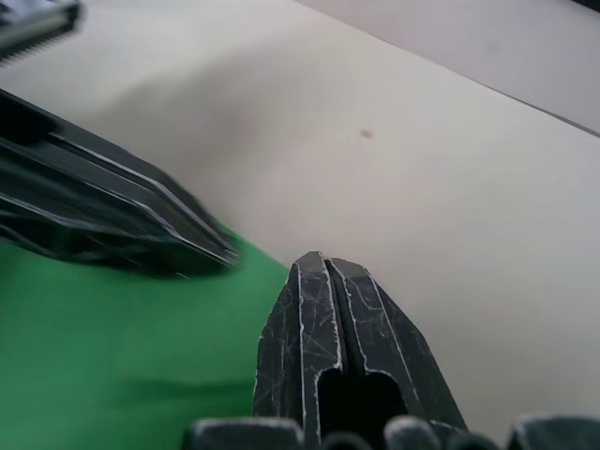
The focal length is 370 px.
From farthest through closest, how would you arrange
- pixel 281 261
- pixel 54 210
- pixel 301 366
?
pixel 281 261 > pixel 54 210 > pixel 301 366

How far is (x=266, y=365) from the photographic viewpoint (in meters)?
0.06

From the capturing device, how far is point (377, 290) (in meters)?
0.07

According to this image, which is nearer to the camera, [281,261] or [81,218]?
[81,218]

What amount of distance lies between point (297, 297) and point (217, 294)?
1.54 inches

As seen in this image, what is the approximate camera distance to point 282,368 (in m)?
0.06

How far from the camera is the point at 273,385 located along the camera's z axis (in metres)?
0.06

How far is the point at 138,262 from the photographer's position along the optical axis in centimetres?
10.1

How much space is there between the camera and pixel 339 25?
0.712 ft

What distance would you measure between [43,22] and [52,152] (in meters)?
0.05

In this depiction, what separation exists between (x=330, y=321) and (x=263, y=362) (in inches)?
0.53

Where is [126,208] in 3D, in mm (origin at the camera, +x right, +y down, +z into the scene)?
(-44, -4, 92)

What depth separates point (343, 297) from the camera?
2.83 inches

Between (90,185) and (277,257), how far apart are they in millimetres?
55

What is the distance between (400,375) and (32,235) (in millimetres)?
89

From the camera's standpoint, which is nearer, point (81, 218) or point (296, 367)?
point (296, 367)

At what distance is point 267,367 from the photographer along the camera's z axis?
0.198 ft

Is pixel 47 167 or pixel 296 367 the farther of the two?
pixel 47 167

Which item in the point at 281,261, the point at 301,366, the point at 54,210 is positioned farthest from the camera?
the point at 281,261

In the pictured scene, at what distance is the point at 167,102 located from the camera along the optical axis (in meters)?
0.17

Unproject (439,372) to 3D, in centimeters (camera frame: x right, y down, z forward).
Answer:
(2.3, 2.5, 6.2)

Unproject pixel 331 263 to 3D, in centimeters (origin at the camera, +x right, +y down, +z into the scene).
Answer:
(0.7, 1.0, 8.6)
